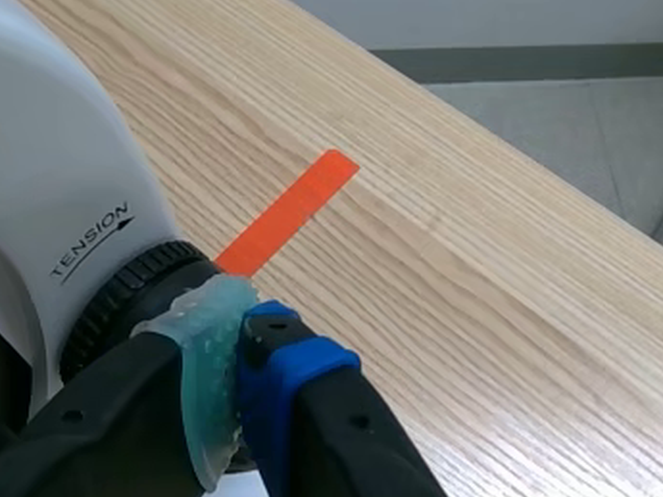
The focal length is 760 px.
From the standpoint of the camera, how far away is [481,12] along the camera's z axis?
129.4 centimetres

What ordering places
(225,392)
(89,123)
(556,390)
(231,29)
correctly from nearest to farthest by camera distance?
(225,392) → (89,123) → (556,390) → (231,29)

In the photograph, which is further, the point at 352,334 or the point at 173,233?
the point at 352,334

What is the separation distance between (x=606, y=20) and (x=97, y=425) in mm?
1395

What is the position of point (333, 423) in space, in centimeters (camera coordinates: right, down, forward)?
(0.0, 2.1, 9.1)

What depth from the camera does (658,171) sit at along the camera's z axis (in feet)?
4.519

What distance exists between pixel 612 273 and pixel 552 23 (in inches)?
41.21

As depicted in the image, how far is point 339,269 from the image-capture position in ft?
1.237

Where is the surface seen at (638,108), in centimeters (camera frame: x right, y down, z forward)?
(57.4, -26.0, 144.3)

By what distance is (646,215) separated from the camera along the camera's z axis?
1330mm

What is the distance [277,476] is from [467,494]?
0.796 feet

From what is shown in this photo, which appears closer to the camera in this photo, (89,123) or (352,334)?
(89,123)

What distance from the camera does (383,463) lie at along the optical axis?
0.269ft

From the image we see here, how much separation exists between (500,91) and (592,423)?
1175mm

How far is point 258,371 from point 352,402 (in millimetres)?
20

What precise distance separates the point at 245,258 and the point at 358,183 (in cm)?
7.4

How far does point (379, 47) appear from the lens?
1334mm

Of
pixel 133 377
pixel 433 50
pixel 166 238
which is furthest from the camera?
pixel 433 50

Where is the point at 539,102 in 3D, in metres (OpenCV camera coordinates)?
(0.385, -0.269, 1.436)

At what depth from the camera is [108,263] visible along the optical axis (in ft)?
0.630

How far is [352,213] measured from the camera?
15.48 inches

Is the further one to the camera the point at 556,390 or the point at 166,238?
the point at 556,390

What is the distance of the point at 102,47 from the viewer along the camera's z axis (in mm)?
434
